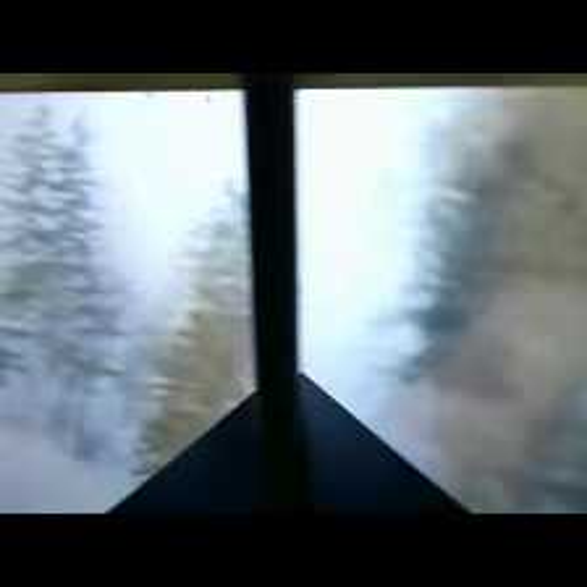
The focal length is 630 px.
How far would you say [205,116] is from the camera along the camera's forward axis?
0.175 m

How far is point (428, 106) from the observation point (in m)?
0.158

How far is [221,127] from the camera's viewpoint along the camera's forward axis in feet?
0.571

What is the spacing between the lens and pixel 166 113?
179 millimetres

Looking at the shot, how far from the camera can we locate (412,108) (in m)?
0.159

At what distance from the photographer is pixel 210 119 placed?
0.175 metres
